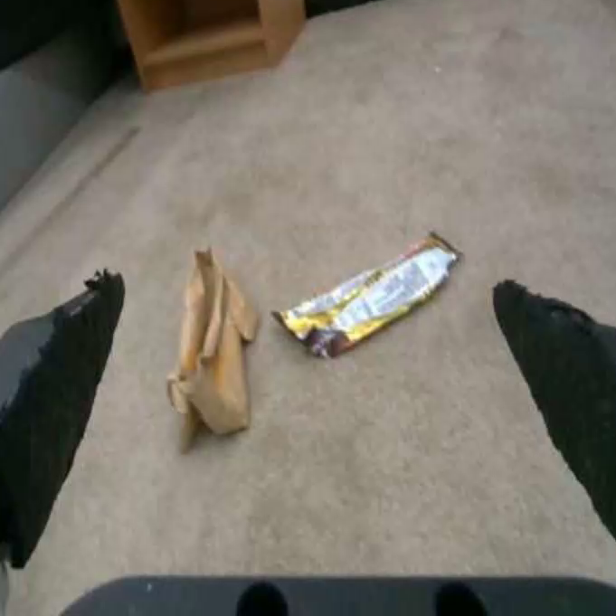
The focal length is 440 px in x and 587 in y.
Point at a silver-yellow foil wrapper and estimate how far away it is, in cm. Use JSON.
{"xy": [370, 297], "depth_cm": 47.3}
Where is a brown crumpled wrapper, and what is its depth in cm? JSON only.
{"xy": [213, 355], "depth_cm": 42.7}
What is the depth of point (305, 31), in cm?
126.2
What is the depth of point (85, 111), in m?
1.314
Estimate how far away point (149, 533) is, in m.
0.371
